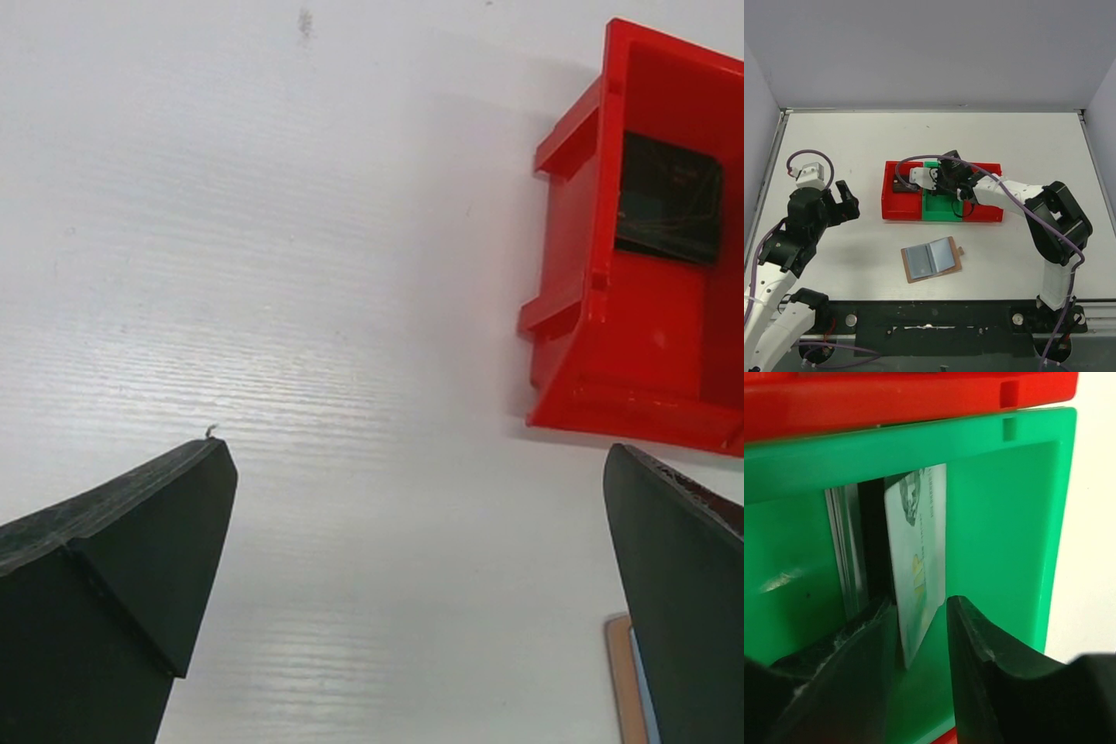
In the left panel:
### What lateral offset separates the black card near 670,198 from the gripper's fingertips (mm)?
Close to 127 mm right.

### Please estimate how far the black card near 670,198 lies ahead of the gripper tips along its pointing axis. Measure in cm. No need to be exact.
22 cm more.

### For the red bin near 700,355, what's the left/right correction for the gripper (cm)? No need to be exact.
Should be 15 cm right.

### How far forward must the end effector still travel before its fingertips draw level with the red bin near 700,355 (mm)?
About 163 mm along the axis.

